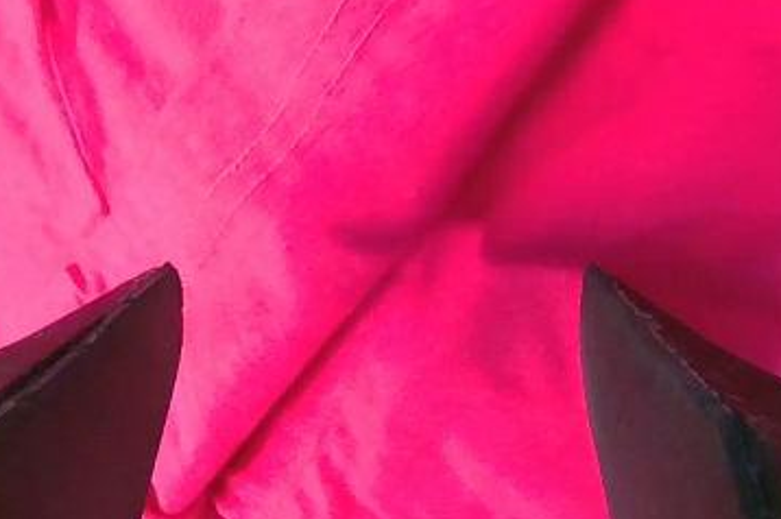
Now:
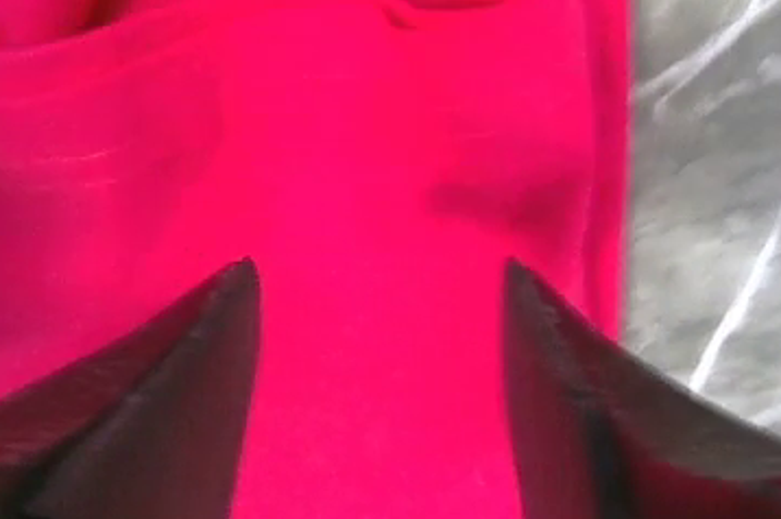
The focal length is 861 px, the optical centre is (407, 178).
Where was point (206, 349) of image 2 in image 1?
on the gripper
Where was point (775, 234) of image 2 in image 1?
out of view
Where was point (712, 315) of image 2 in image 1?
out of view
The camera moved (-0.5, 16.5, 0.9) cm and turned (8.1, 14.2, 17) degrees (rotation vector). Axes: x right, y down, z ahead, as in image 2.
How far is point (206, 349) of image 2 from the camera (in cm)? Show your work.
In image 1: it moves with the camera, so can't triangulate
Depth by eye ≈ 11.5 cm
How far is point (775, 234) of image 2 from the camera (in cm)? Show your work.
In image 1: out of view, so can't triangulate
Depth by eye ≈ 18.1 cm
